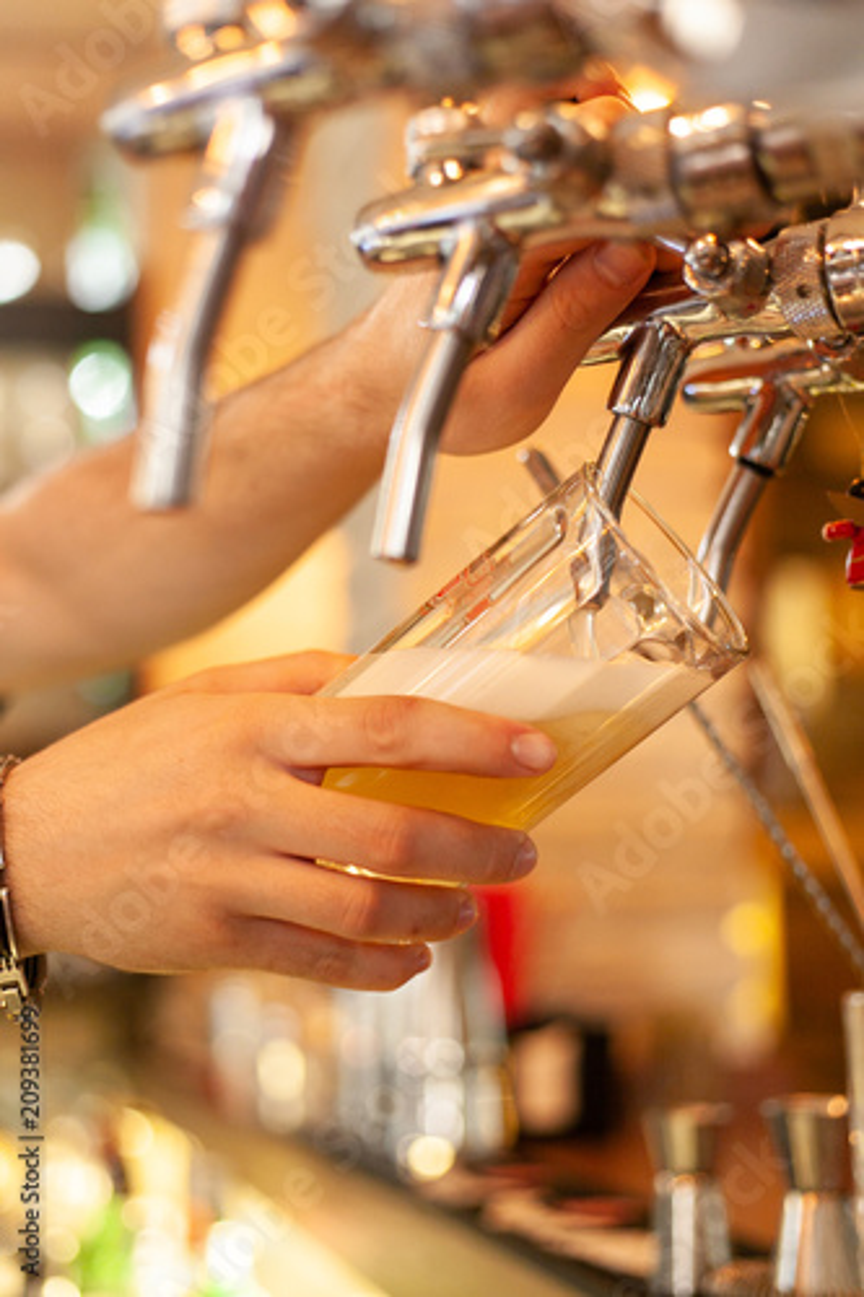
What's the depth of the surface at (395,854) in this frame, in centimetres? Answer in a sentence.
The range from the camera to the surface at (395,854) is 89.0cm.
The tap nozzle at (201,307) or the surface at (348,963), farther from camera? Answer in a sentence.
Between the tap nozzle at (201,307) and the surface at (348,963), the greater distance from the camera belongs to the surface at (348,963).
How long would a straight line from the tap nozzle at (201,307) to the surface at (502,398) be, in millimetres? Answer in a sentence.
In the real scene, the tap nozzle at (201,307) and the surface at (502,398) are separated by 299mm, point to point.
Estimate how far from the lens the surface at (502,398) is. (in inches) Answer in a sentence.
In this image, the depth of the surface at (502,398) is roughly 39.6in.
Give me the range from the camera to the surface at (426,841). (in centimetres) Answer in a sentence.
Relative to the camera, the surface at (426,841) sits at a depth of 89.0cm.
